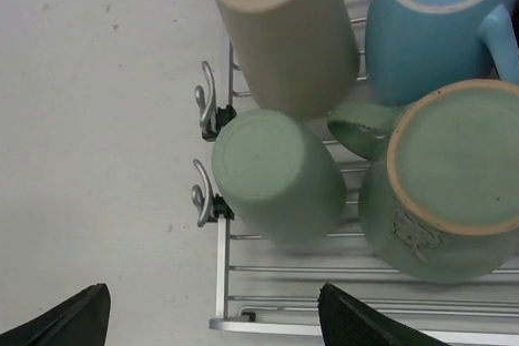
In image terms, the vertical direction the sage green cup at 276,175 must move to reach the rack at 268,284 is down.
For it to be horizontally centred in the picture, the light blue mug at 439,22 would have to travel to the left.
Pushing the rack at 268,284 to the beige cup at 281,3 moves it, in depth from the camera, closer
Horizontally in the image, the beige cup at 281,3 is, relative to the light blue mug, to the left.
Left/right direction to push the light blue mug to the sage green cup at 276,175: left.
the location of the rack at 268,284 relative to the light blue mug at 439,22, in camera left/right, up/down, forward/back: 64 millimetres left, 149 millimetres down and 164 millimetres forward
the sage green cup at 276,175 is the destination; in depth from the camera, the rack at 268,284 goes closer
